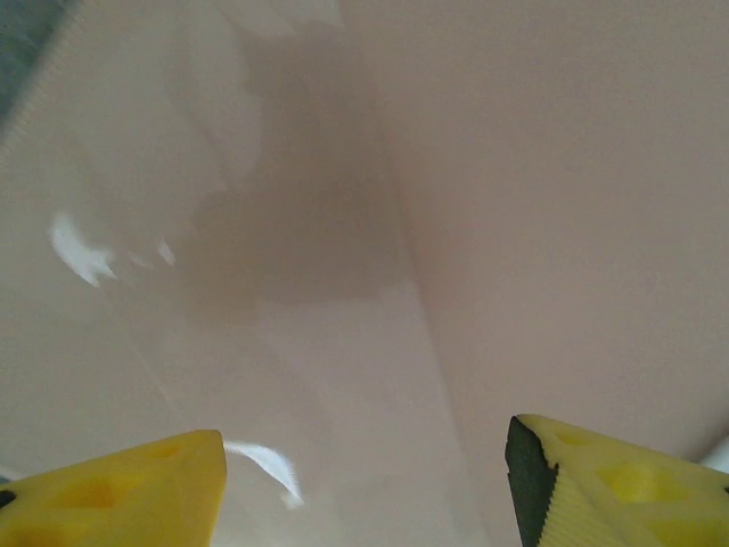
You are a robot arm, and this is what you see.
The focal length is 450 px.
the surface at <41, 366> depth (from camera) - 124 millimetres
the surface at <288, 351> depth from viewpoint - 129 millimetres
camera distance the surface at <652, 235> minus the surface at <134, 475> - 56 millimetres
